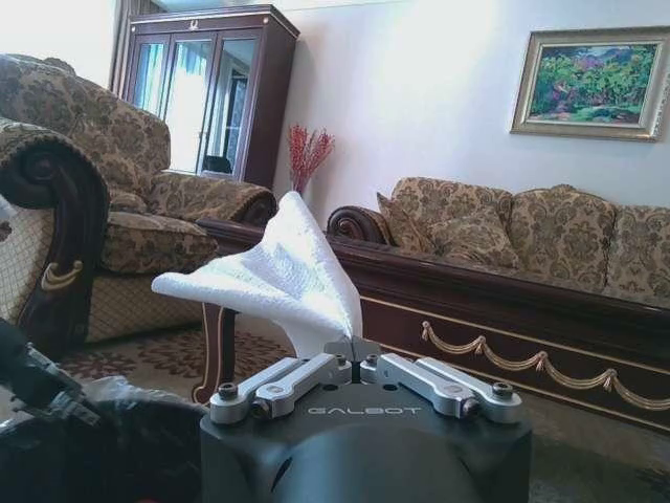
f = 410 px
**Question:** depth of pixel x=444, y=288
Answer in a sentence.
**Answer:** Its depth is about 0.82 metres.

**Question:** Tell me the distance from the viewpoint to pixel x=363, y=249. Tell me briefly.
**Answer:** About 0.88 metres.

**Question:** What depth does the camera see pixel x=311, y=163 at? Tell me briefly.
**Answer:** Roughly 3.23 metres.

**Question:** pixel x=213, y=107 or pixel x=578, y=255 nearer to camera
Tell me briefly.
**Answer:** Going with pixel x=578, y=255.

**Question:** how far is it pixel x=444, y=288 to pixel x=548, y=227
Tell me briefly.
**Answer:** approx 1.83 metres

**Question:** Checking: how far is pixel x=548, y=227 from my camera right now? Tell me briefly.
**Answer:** About 2.33 metres from the camera.

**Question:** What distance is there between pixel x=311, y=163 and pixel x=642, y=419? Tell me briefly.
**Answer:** 2.81 metres

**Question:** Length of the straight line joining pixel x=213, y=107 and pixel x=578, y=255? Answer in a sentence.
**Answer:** That's roughly 2.85 metres.

